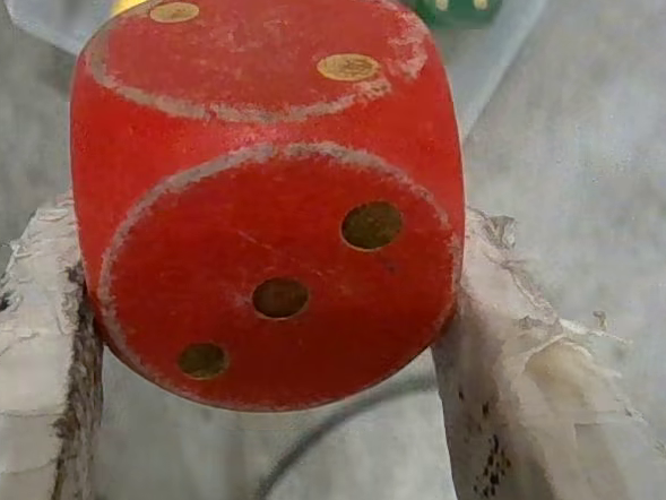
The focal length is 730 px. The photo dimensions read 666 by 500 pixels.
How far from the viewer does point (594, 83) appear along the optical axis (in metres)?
0.508

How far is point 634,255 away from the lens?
0.543 meters

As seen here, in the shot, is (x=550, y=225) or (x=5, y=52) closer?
(x=5, y=52)

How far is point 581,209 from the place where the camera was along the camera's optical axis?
530 mm

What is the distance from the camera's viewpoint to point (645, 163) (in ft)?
1.730

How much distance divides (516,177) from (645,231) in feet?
0.325

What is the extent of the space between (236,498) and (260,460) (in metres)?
0.037

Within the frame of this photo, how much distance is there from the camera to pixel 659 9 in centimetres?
50.2

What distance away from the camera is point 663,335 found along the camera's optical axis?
56.3 centimetres

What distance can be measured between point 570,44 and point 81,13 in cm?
31.6

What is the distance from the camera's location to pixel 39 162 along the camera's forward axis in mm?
473

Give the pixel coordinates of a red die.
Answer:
(267, 188)

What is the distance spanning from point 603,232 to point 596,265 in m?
0.023

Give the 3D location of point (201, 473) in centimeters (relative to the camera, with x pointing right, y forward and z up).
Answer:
(-10.1, 54.4, -17.1)

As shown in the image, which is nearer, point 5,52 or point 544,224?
point 5,52

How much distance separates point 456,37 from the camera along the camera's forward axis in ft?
1.494

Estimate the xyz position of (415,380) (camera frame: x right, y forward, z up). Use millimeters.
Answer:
(57, 544, -95)
